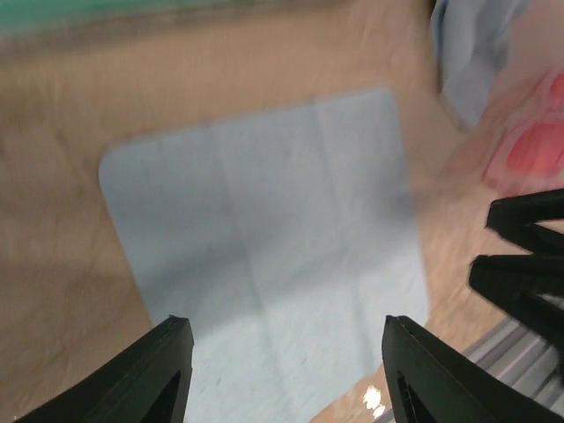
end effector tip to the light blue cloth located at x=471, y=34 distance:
19.5 centimetres
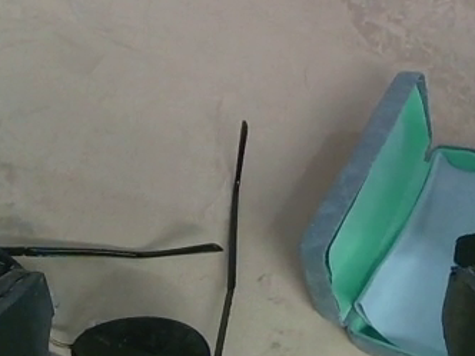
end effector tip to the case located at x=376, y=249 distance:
25.2 centimetres
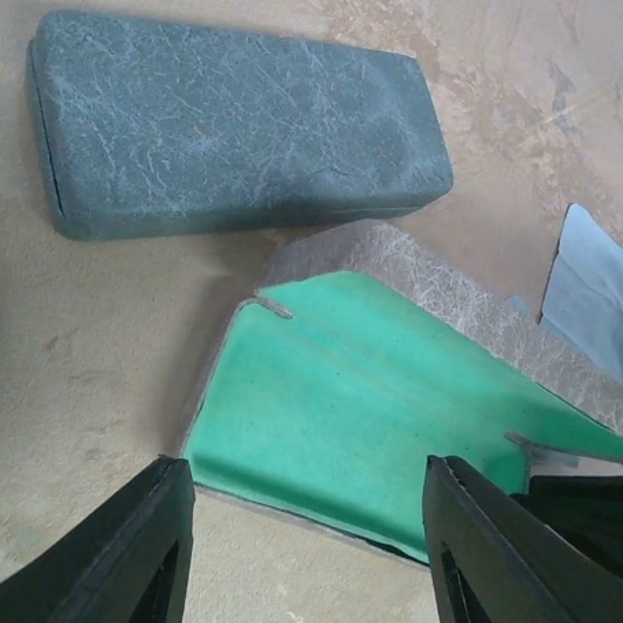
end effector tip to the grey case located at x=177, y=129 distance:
11.7 centimetres
